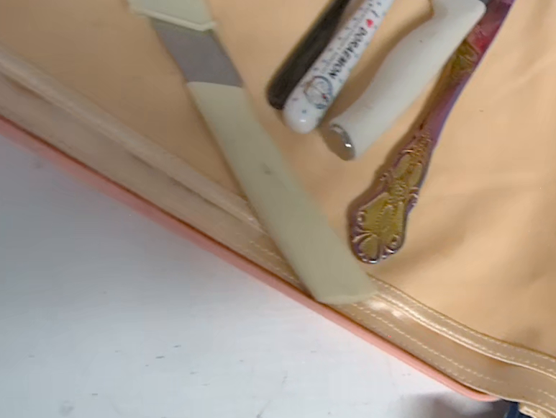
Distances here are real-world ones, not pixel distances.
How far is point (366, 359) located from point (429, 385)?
3.3 centimetres

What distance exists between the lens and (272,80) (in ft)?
0.71

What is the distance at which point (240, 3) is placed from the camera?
220 mm

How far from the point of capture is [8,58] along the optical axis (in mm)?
199

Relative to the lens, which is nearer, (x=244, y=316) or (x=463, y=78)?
(x=244, y=316)

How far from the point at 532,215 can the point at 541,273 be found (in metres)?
0.03

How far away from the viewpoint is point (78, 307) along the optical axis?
7.62 inches

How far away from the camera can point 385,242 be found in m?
0.21

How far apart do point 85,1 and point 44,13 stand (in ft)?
0.05

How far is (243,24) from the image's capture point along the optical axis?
21.8cm

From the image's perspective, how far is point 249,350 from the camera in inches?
7.86

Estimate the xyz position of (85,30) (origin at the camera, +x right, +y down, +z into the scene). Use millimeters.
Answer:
(-67, -62, 206)

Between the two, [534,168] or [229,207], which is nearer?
[229,207]

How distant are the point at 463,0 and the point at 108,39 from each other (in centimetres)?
15.9

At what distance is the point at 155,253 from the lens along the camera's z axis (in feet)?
0.66

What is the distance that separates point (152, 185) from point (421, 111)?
122mm

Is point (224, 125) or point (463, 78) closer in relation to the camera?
point (224, 125)

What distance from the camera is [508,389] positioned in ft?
0.62

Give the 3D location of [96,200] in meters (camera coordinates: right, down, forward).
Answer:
(-0.063, -0.002, 0.201)

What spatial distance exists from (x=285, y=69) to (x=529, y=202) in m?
0.13

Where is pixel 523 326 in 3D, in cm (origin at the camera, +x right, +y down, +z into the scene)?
(11.2, 5.1, 20.2)
